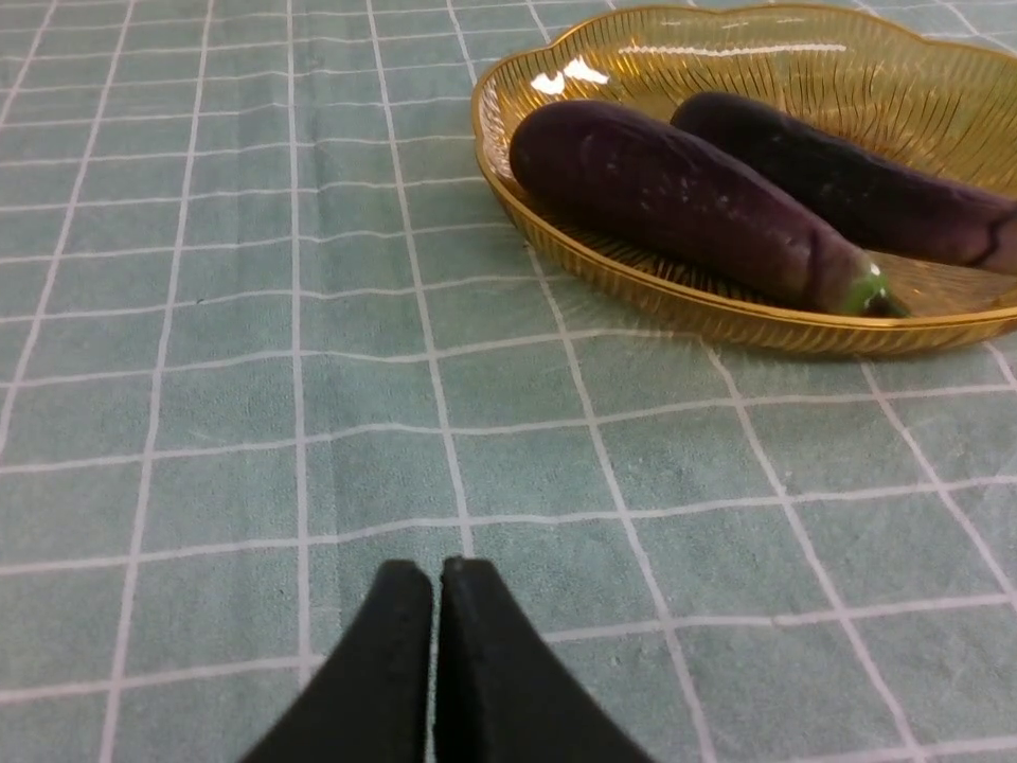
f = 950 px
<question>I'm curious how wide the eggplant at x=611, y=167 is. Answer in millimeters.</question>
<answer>39 mm</answer>
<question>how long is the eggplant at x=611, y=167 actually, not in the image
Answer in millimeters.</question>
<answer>142 mm</answer>
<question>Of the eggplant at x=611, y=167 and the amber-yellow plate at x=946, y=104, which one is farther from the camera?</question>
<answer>the amber-yellow plate</answer>
